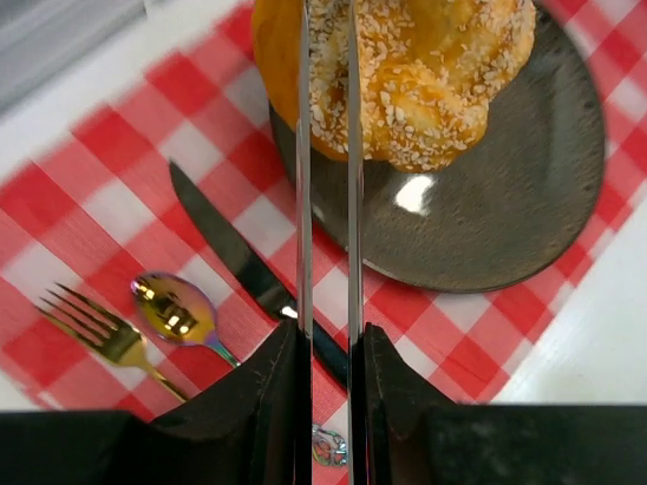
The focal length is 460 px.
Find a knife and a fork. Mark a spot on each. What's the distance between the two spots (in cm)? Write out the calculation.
Knife: at (227, 248), depth ≈ 28.3 cm
Fork: at (98, 331), depth ≈ 26.1 cm
Gap in the image plane ≈ 8.3 cm
Depth gap = 28.3 − 26.1 = 2.2 cm
Straight-line distance = √(gap in the image plane² + depth gap²) = √(8.3² + 2.2²) = 8.6 cm
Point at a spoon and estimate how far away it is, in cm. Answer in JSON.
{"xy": [174, 313], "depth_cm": 26.0}
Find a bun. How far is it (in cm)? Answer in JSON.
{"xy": [422, 65], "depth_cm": 22.6}
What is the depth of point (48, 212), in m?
0.26
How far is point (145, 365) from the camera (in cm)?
26.6
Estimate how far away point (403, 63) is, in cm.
22.5
